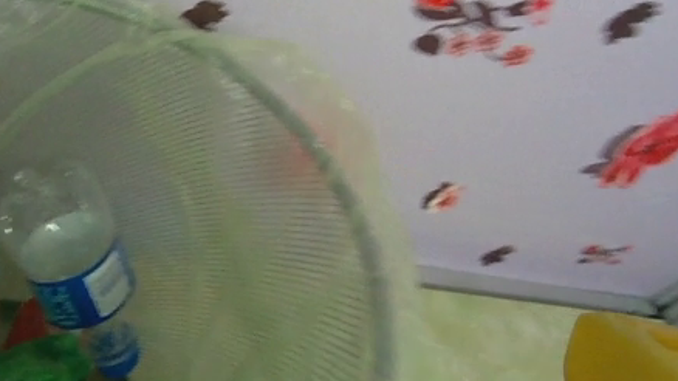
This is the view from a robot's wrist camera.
### Relative to the photo, should the blue-labelled bottle near x=54, y=214 be pushed down or up so it arrives at the blue label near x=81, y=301?
down

### Is the blue-labelled bottle near x=54, y=214 less than 73 mm wide from edge to edge?
yes

### Horizontally speaking, does the blue-labelled bottle near x=54, y=214 need to move left or right to be in the middle of the image?
right

### How do I get the blue-labelled bottle near x=54, y=214 to the location of the green bottle near x=36, y=378? Answer in camera directions: left/right, up/down, forward/back. (in millimeters)
left: 9, down: 90, back: 6

### Left or right: in which direction does the blue label need to move to be horizontally centred, with the camera kept still?
right

